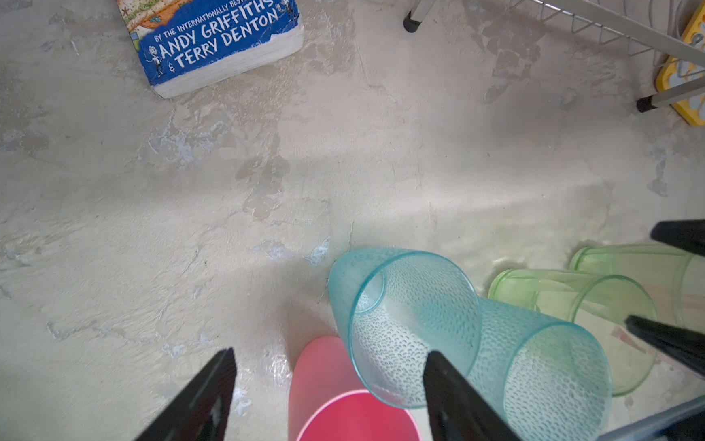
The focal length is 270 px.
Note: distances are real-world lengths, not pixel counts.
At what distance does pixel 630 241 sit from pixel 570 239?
85mm

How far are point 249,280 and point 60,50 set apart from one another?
234mm

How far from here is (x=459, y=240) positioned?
0.293 m

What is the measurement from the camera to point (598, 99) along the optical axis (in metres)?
0.342

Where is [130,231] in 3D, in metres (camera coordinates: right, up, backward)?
(-0.185, -0.009, -0.210)

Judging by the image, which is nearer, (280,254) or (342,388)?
(342,388)

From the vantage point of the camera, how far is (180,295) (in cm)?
22.1

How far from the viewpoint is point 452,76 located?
290mm

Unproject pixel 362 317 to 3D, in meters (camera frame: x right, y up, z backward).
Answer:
(0.007, -0.084, -0.259)

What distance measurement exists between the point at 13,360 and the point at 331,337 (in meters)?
0.248

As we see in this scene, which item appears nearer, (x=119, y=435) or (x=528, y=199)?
(x=119, y=435)

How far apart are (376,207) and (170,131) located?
19.4 centimetres

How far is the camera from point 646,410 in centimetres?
35.8

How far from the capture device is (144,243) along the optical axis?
213 millimetres

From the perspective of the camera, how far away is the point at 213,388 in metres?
0.077

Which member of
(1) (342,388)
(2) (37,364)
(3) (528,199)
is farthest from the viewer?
(3) (528,199)

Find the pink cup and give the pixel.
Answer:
(355,422)

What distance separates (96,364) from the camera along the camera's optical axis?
20.4cm
